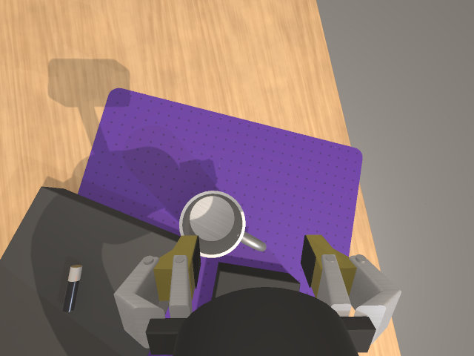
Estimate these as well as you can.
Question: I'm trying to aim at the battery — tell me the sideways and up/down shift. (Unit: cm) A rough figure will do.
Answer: left 18 / down 10

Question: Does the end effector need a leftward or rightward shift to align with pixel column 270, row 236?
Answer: right

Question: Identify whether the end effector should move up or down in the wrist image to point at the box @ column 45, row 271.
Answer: down

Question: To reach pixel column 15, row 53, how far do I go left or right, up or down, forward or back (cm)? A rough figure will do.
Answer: left 30 / up 13 / forward 24

